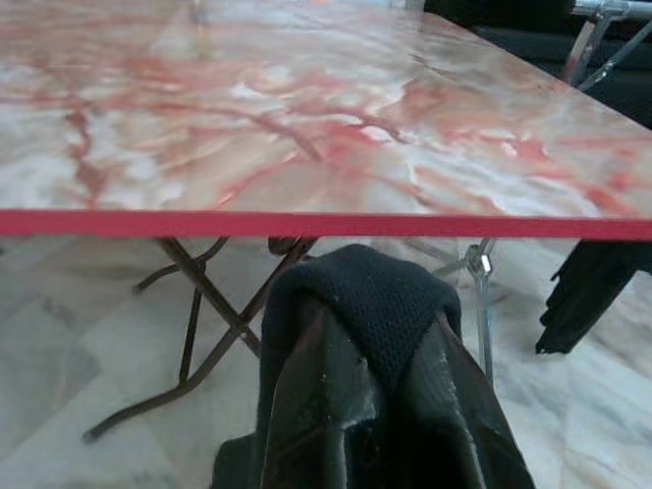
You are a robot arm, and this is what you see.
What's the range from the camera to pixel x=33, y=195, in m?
0.241 m

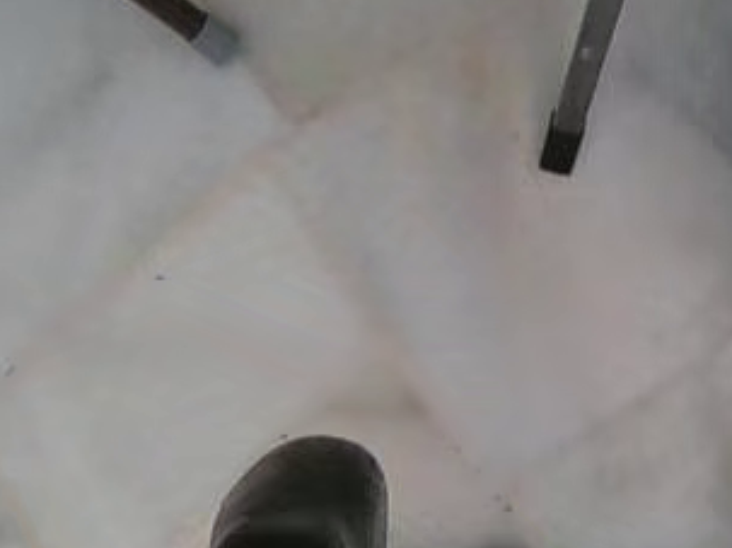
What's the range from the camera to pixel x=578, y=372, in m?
0.650 m

